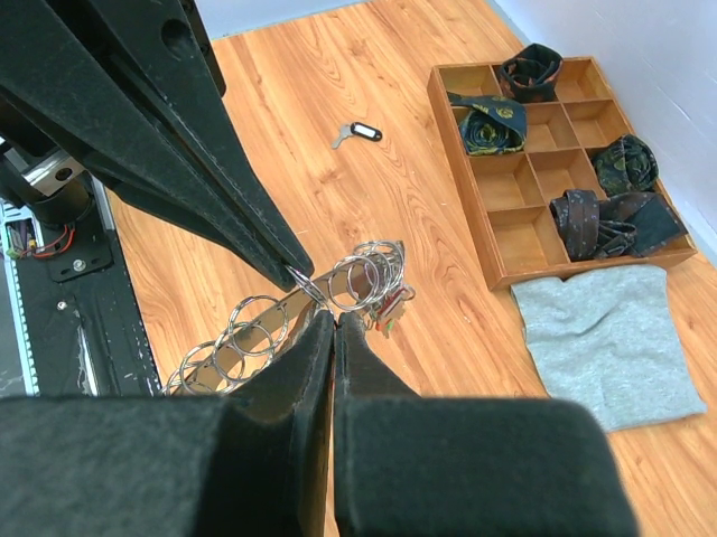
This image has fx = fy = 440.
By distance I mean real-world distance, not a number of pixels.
Give me the direct distance from the spot at pixel (518,161) to the spot at pixel (641,35). Answer: around 0.245 metres
Which of the spot at pixel (74,119) and the spot at pixel (518,161) is at the greater distance from the camera? Answer: the spot at pixel (518,161)
Range to the spot at pixel (677,90)? Answer: around 0.575 metres
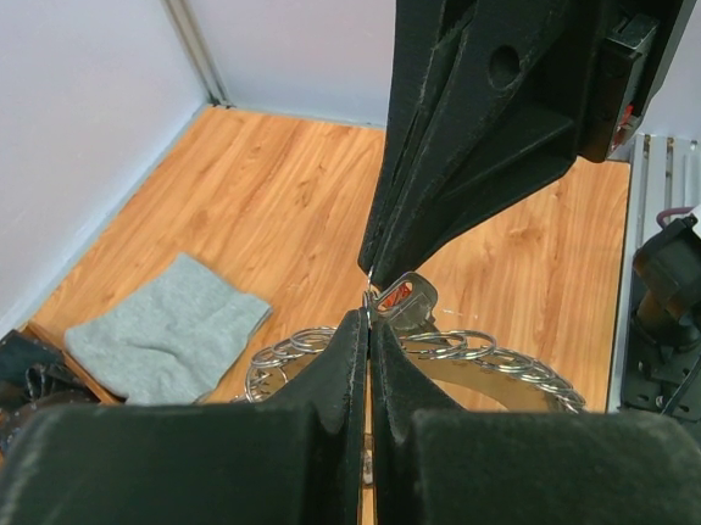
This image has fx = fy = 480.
Give me the direct distance from the spot at pixel (585,295) to the spot at pixel (11,299). Answer: around 0.732 metres
Which of the spot at pixel (178,98) and the spot at pixel (11,299) is at the greater distance from the camera? Answer: the spot at pixel (178,98)
Range to the spot at pixel (391,7)? Answer: around 0.657 metres
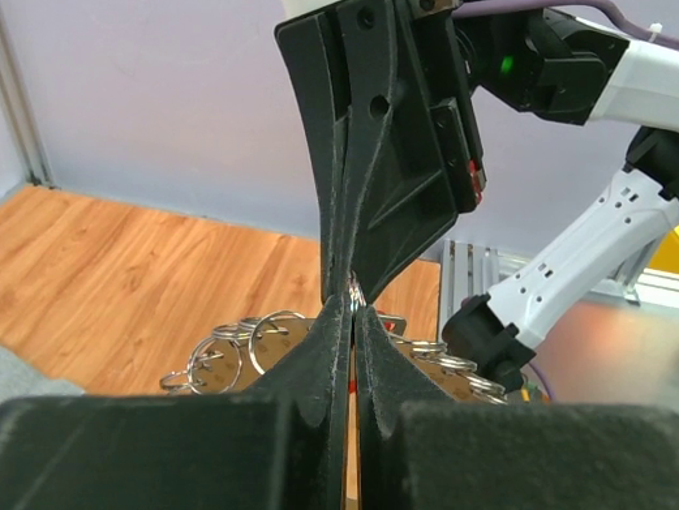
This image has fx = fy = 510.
Give me the direct distance from the spot at pixel (278,498) to the spot at pixel (396,214). Answer: around 0.179 metres
Which of the spot at pixel (488,110) and the spot at pixel (486,41) is at the greater distance from the camera? Answer: the spot at pixel (488,110)
Range to the spot at pixel (59,60)? Answer: around 0.780 metres
